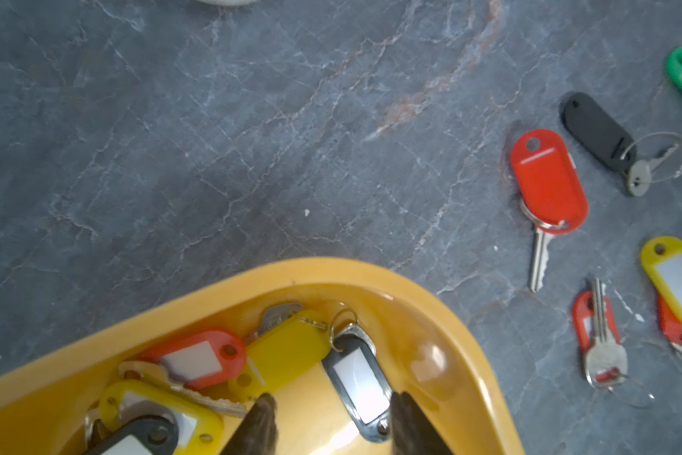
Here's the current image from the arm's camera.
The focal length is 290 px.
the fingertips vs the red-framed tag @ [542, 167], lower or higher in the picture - Lower.
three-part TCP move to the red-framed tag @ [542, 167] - 102 mm to the right, 55 mm up and 77 mm forward.
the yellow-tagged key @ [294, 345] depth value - 126 mm.
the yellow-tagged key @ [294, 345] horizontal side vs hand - Left.
